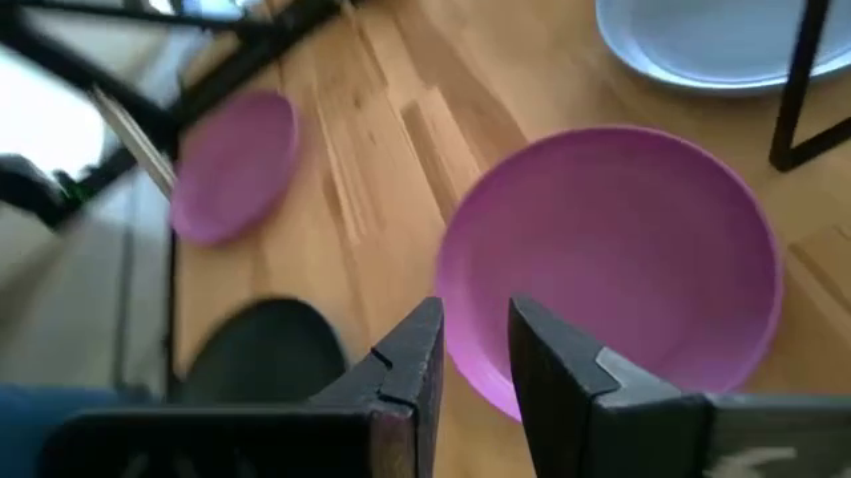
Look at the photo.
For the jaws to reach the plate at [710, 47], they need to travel 18.0 centimetres right, 7.7 centimetres up and 22.9 centimetres forward.
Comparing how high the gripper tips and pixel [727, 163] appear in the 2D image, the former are lower.
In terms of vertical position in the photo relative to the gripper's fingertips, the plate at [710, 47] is further up.
